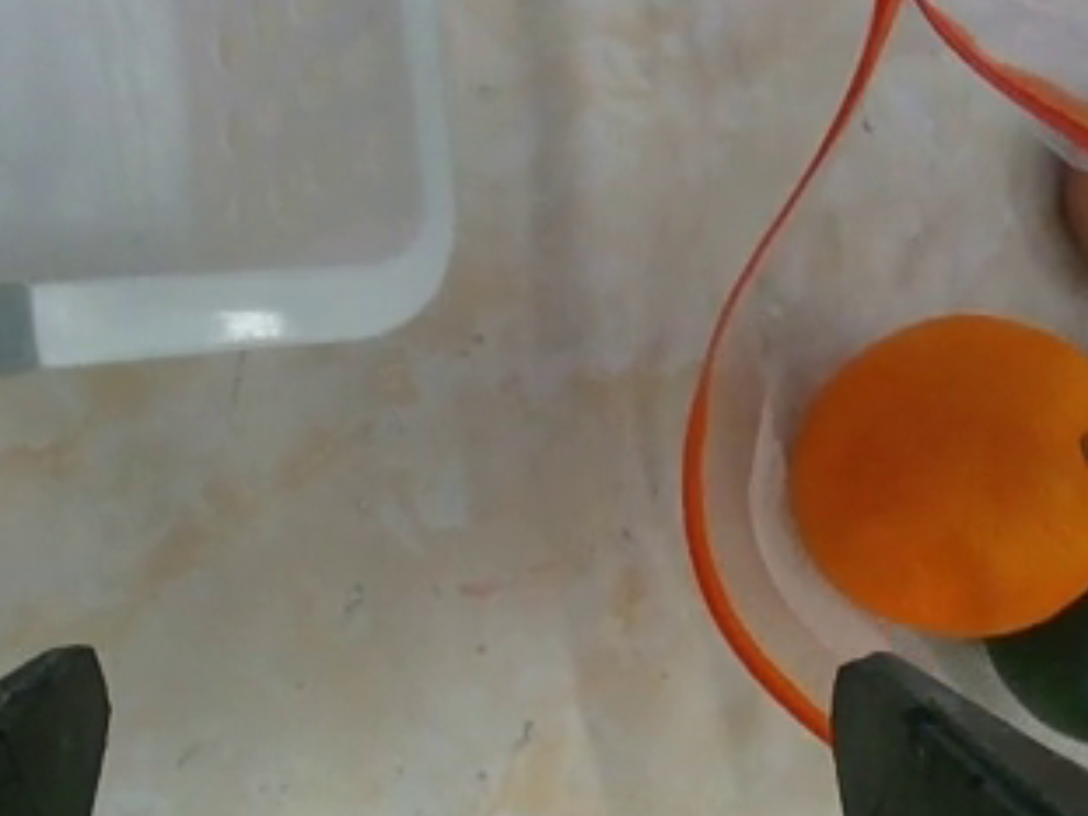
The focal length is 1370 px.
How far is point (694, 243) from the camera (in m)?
0.34
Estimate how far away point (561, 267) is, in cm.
31.8
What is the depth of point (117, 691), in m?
0.26
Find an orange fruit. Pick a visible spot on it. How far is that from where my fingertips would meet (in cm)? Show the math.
Where the fingertips would meet: at (471, 690), depth ≈ 14.9 cm
Orange fruit: at (960, 474), depth ≈ 31.0 cm
Ahead = object depth - fingertip depth = 31.0 - 14.9 = 16.1 cm
Right of the fingertips ≈ 11.2 cm
Down from the fingertips ≈ -2.8 cm
Total distance = sqrt(ahead^2 + right^2 + down^2) = sqrt(16.1^2 + 11.2^2 + (-2.8)^2) = 19.8 cm
